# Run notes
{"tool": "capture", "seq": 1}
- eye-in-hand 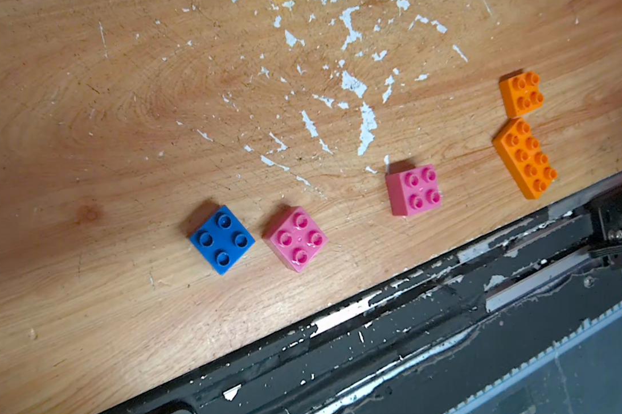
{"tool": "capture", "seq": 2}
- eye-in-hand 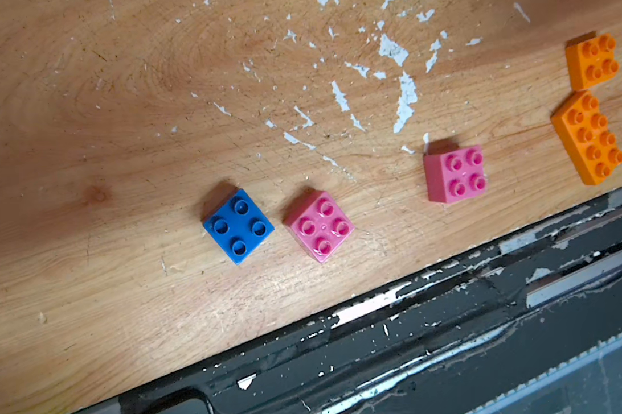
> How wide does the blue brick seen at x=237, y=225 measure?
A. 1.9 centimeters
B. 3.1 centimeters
B. 3.1 centimeters
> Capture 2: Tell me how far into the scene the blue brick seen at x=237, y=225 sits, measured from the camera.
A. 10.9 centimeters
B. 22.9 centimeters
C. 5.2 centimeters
B. 22.9 centimeters
